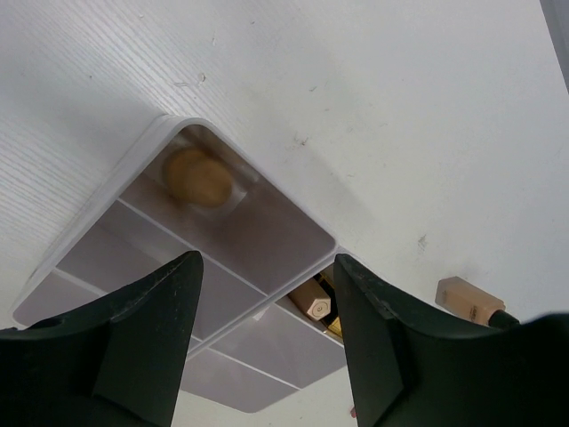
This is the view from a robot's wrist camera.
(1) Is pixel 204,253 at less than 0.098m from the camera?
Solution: No.
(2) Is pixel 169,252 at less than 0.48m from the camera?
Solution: Yes.
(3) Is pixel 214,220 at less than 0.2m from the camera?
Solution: No.
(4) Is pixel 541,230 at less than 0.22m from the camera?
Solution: No.
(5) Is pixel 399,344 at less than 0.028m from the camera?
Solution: No.
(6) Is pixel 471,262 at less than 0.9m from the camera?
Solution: Yes.
